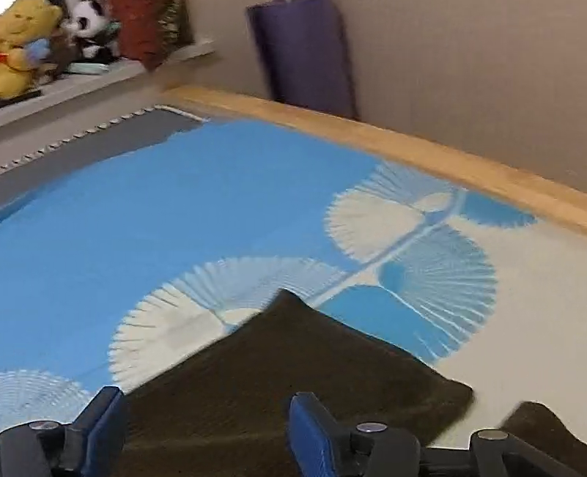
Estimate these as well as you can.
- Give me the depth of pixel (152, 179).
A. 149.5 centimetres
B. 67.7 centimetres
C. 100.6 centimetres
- C
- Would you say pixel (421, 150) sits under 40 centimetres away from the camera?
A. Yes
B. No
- B
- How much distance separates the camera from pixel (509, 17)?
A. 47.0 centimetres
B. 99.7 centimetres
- B
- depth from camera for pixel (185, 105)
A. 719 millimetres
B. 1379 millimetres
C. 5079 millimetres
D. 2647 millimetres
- B
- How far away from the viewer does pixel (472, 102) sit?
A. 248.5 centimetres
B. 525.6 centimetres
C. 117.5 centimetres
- C
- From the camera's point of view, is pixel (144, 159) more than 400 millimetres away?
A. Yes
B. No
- A
